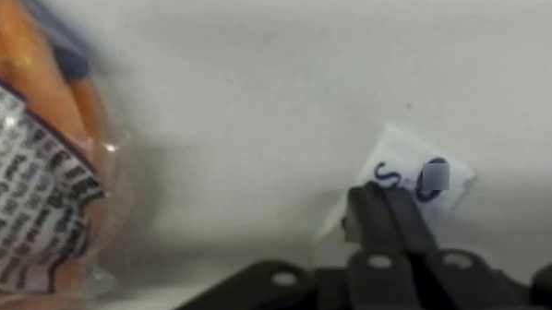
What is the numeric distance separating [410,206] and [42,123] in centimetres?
8.4

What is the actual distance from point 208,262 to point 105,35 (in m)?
0.065

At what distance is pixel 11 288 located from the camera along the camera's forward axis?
0.132 meters

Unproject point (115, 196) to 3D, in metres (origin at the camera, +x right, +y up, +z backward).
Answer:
(-0.035, -0.009, -0.145)

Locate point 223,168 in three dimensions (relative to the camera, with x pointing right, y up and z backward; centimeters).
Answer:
(-1.3, -0.3, -16.8)

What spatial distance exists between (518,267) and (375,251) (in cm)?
7.1

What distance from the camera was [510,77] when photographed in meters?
0.164

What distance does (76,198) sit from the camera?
0.137 metres

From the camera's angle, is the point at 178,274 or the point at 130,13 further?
the point at 178,274

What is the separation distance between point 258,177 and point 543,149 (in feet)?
0.235

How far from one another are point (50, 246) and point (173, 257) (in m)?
0.049

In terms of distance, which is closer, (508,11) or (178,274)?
(508,11)

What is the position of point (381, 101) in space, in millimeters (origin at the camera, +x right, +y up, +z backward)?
(25, 13, -164)

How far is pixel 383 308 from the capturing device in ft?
0.348

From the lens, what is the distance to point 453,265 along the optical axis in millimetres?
128

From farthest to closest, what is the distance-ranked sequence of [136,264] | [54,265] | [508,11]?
[136,264] → [508,11] → [54,265]

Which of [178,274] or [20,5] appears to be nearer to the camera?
[20,5]

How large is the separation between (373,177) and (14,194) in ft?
0.285

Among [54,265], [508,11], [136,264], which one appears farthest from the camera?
[136,264]

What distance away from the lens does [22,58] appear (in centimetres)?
13.4

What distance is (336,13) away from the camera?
6.08 inches

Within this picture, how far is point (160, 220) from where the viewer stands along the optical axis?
0.173 meters

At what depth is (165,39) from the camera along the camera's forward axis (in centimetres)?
15.4
